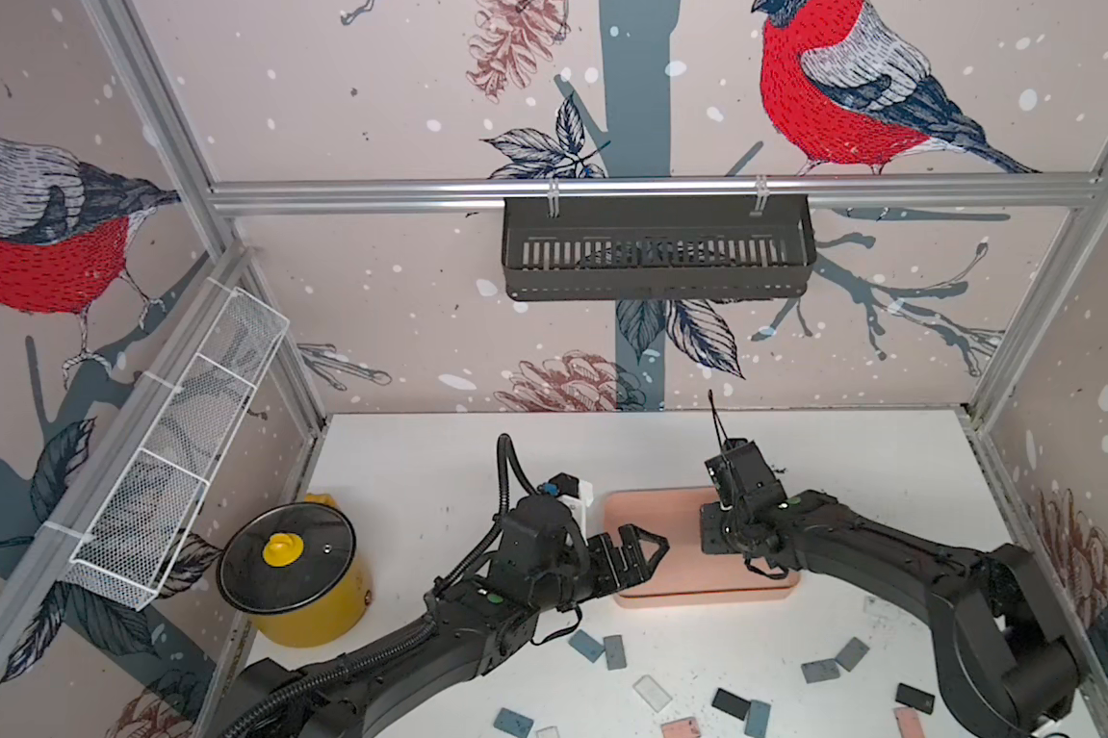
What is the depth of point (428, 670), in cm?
55.3
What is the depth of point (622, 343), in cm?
117.1
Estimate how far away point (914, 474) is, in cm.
115.2
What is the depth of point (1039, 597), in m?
0.535
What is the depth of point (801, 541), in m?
0.683
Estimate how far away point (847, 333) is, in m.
1.157
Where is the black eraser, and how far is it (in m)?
(725, 701), 0.901 m
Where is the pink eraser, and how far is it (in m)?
(684, 729), 0.870 m
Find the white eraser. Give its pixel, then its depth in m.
(657, 698), 0.901 m
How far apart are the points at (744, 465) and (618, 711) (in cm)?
36.6
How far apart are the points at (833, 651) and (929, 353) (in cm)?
55.8
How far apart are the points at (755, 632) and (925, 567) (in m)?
0.423
